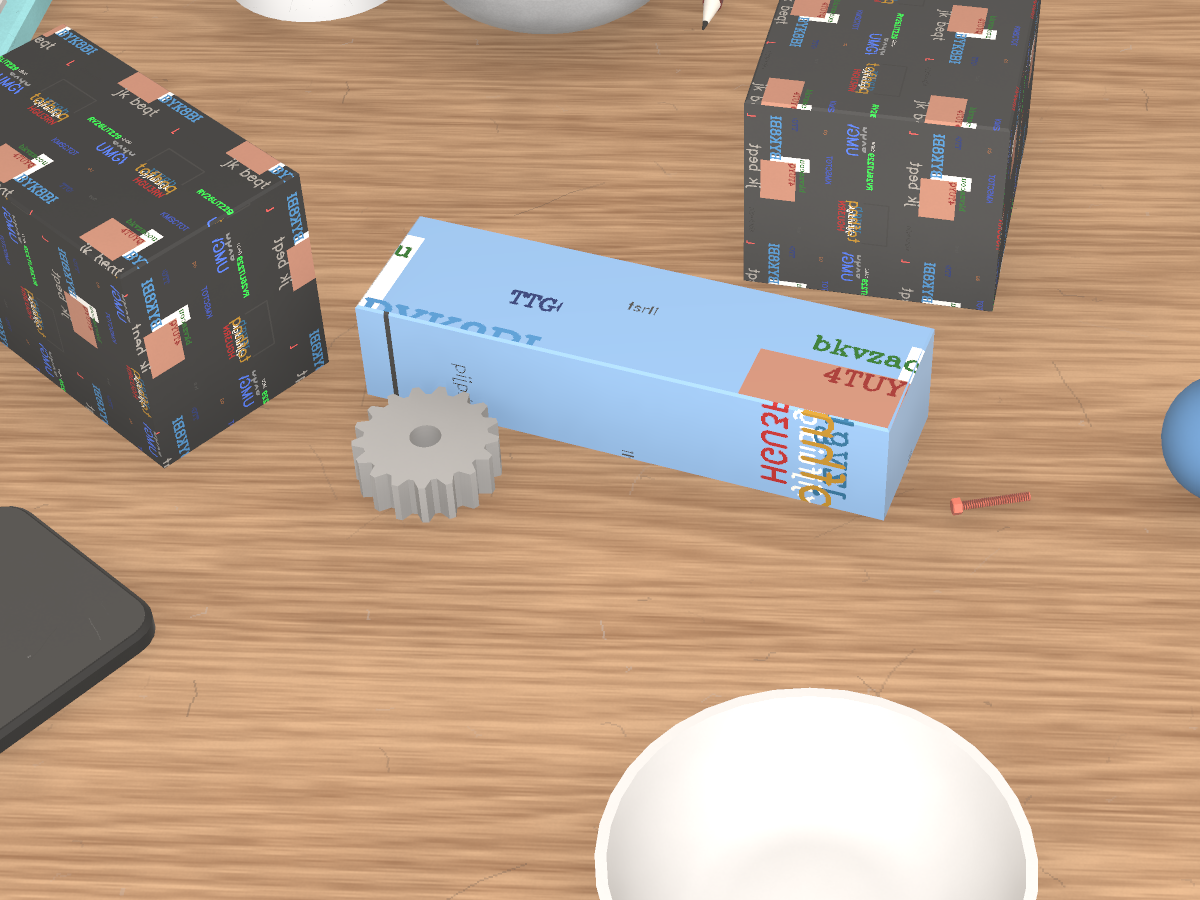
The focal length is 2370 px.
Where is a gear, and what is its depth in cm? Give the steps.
Position in the image: (427, 454)
Edges: (355, 464), (499, 443)
Size in pixels = √((499 - 355)² + (464 - 443)²) = 146 px
Actual size ≈ 4.5 cm
Distance from the camera = focal length × actual size / size in pixels = 2370 × 4.5 / 146 = 73.0 cm
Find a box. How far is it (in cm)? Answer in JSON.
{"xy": [888, 146], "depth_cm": 75.3}
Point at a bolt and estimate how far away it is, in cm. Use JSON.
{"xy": [986, 502], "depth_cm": 72.1}
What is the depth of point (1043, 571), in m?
0.704
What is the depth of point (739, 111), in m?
0.877
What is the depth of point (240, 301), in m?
0.738
